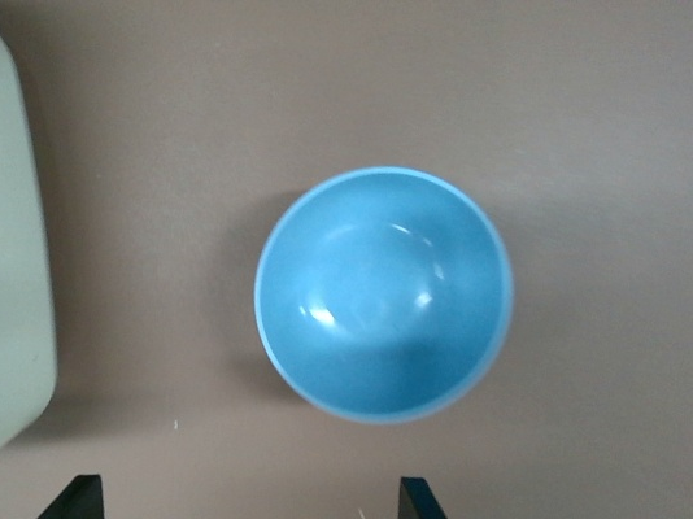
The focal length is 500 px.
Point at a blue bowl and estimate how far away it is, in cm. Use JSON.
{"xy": [386, 292], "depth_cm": 30.6}
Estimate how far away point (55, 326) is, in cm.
31.6
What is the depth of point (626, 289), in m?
0.319
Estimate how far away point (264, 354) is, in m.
0.322
